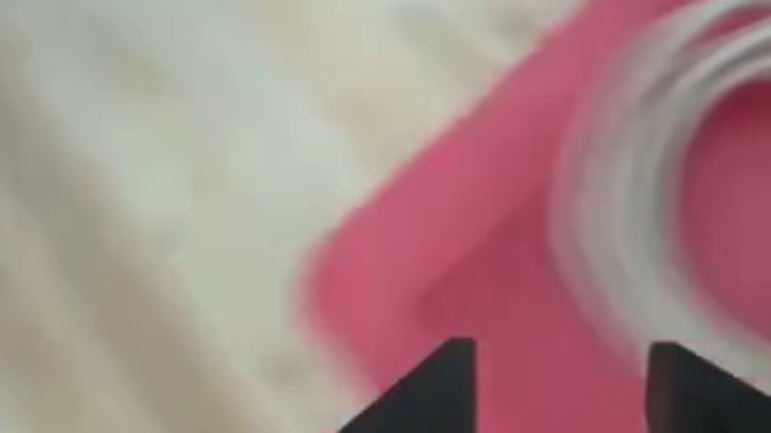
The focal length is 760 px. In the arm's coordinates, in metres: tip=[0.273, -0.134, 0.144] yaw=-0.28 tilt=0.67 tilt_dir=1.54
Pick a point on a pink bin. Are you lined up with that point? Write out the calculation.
Pink bin: at (515, 322)
Spot straight below the gripper: (612, 427)
Gap right in the picture ≈ -0.032 m
Gap up in the picture ≈ 0.036 m
Picture right, in the arm's axes = (cos(yaw), sin(yaw)) = (cos(-0.28), sin(-0.28)) = (0.961, -0.276)
Picture up, in the arm's axes = (-sin(yaw), cos(yaw)) = (0.276, 0.961)
Move = gap right * picture right + gap up * picture up = -0.032 * (0.961, -0.276) + 0.036 * (0.276, 0.961) = (-0.021, 0.043) m
Target = tip + move = (0.273, -0.134) + (-0.021, 0.043) = (0.252, -0.091) m
Distance to move = sqrt((-0.021)^2 + 0.043^2) = 0.048 m
Lined up (within 0.02 m)? 0.048 >= 0.02, so no
